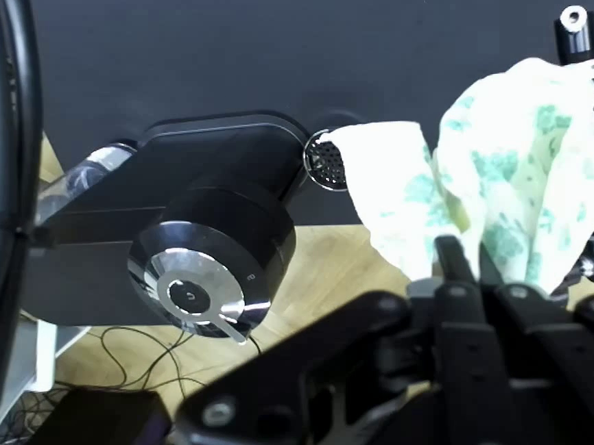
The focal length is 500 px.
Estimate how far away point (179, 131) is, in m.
0.72
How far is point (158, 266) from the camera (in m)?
0.46
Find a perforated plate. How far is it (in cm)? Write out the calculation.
Position in the image: (323, 161)
Opposite edges: (313, 135), (332, 190)
Apparent span = √((332 - 313)² + (190 - 135)²) = 58 px
Actual span ≈ 8.2 cm
Depth = focal length · actual span / apparent span = 500 · 8.2 / 58 = 70.7 cm
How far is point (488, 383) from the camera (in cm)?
8.7
